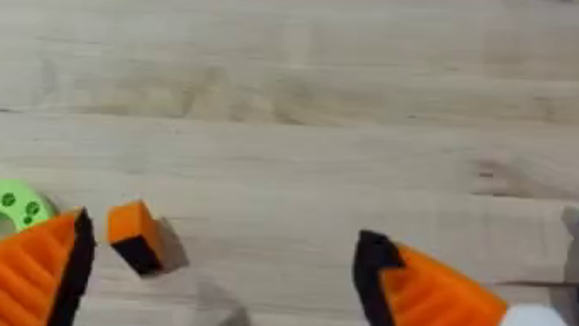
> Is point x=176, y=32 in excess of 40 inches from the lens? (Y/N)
N.
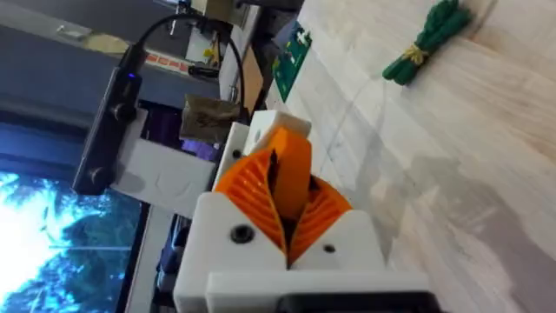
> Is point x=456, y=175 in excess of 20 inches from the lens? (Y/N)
N.
